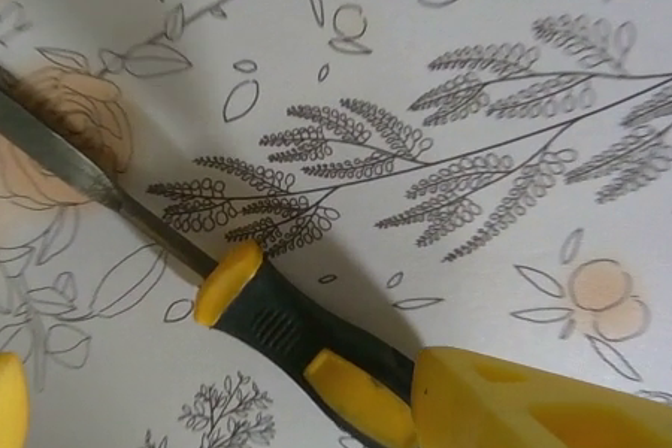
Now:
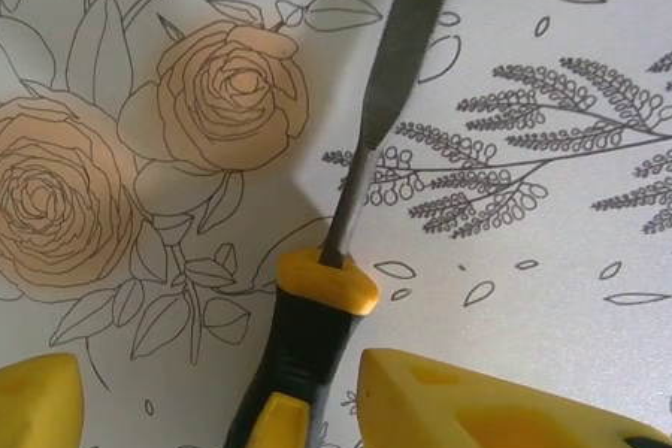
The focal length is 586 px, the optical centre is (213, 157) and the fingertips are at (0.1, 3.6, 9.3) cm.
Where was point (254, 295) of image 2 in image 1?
[93, 320]
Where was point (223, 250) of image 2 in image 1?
[62, 278]
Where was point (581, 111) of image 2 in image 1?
[360, 144]
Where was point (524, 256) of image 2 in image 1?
[325, 271]
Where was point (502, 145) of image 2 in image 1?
[299, 174]
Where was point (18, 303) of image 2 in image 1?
out of view
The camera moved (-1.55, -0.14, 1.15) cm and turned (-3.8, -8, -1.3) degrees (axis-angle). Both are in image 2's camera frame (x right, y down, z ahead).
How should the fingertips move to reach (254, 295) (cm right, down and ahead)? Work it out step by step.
Match in image 1: (93, 320)
Lens distortion: small
Corrected for the turn = (93, 320) rotated by (3.8, 8, 1.3) degrees = (175, 274)
Disparity in x = 175 - 254 = -79 px
Pixels from centre = 175 - 213 = -38 px
Depth = (focal length × move right - pixels from centre × move ahead) / disparity = (586 × (-1.55) - (-38) × 1.15) / (-79) = (-908.3 - (-43.7)) / (-79) = -864.6 / (-79) = 10.9 cm
Right of the camera = (x - centre x) × depth / focal length = (254 - 213) × 10.9 / 586 = 0.8 cm
Down from the camera = (y - centre y) × depth / focal length = (295 - 157) × 10.9 / 586 = 2.6 cm
From the fingertips = (right, down, depth) - fingertips = (0.8, 2.6, 10.9) - (0.1, 3.6, 9.3) = (0.7, -1.0, 1.6) cm
Between the fingers? no
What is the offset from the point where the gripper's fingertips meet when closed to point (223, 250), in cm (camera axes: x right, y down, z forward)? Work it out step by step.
Match in image 1: (62, 278)
Lens distortion: small
Corrected for the turn = (62, 278) rotated by (3.8, 8, 1.3) degrees = (146, 233)
Disparity in x = 146 - 223 = -77 px
Pixels from centre = 146 - 213 = -67 px
Depth = (focal length × move right - pixels from centre × move ahead) / disparity = (586 × (-1.55) - (-67) × 1.15) / (-77) = (-908.3 - (-77.05)) / (-77) = -831.25 / (-77) = 10.8 cm
Right of the camera = (x - centre x) × depth / focal length = (223 - 213) × 10.8 / 586 = 0.2 cm
Down from the camera = (y - centre y) × depth / focal length = (250 - 157) × 10.8 / 586 = 1.7 cm
From the fingertips = (right, down, depth) - fingertips = (0.2, 1.7, 10.8) - (0.1, 3.6, 9.3) = (0.1, -1.9, 1.5) cm
Between the fingers? no
